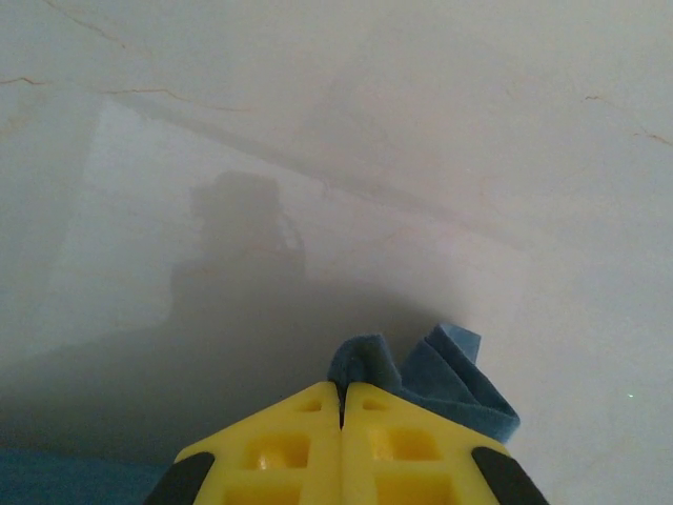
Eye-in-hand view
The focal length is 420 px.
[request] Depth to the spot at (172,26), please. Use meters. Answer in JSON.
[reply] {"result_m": 0.148}
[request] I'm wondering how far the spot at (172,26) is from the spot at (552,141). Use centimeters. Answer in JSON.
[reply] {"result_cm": 16.6}
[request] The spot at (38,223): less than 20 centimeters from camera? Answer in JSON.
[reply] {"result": true}
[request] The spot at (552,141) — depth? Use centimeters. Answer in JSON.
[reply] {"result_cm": 18.9}
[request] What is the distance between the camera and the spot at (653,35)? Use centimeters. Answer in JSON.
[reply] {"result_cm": 19.5}
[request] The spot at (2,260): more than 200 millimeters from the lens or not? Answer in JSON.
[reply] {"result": false}
